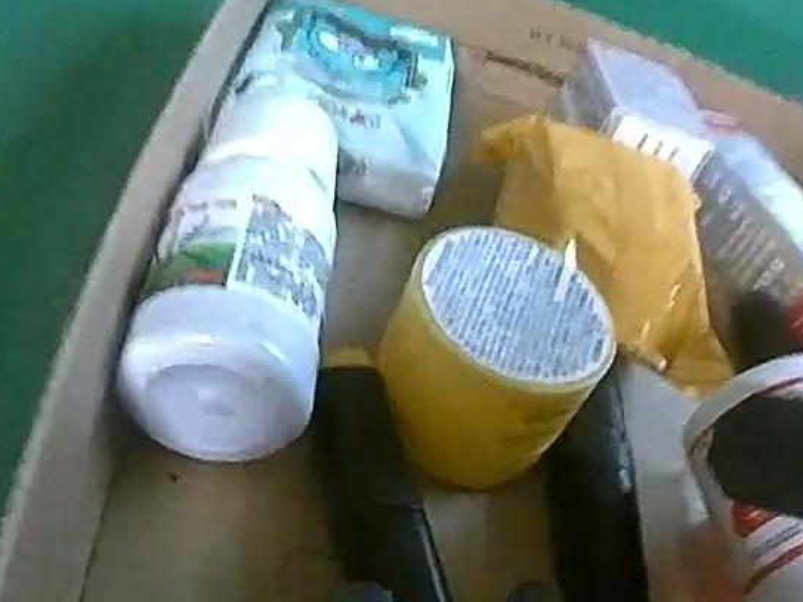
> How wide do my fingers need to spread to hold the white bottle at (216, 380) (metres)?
0.029 m
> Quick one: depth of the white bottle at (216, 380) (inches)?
5.3 in
